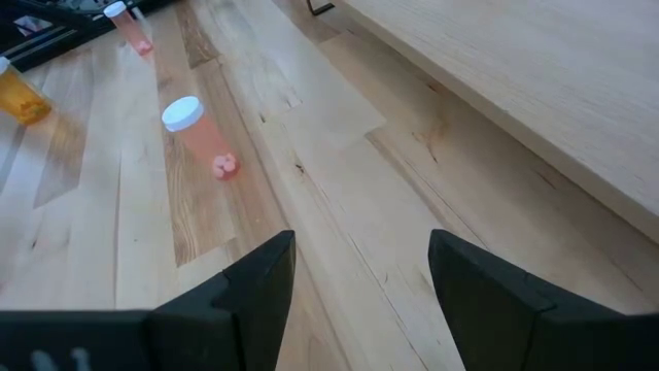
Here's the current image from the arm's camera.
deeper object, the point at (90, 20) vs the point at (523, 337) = the point at (90, 20)
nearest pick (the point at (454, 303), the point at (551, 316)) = the point at (551, 316)
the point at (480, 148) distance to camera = 21cm
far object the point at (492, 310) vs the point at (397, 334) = the point at (397, 334)
